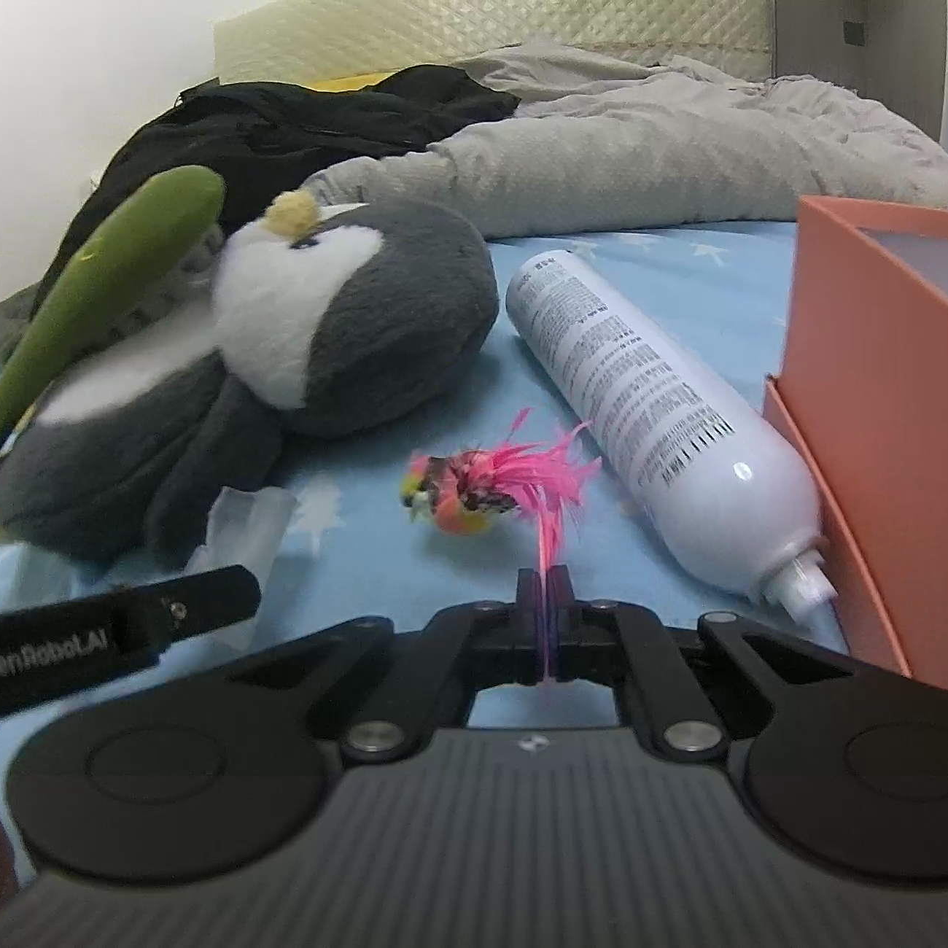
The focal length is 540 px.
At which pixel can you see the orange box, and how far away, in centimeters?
(930, 408), 11 centimetres
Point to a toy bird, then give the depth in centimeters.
(467, 492), 16 centimetres
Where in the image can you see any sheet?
(673, 241)
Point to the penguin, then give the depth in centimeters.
(294, 351), 21 centimetres
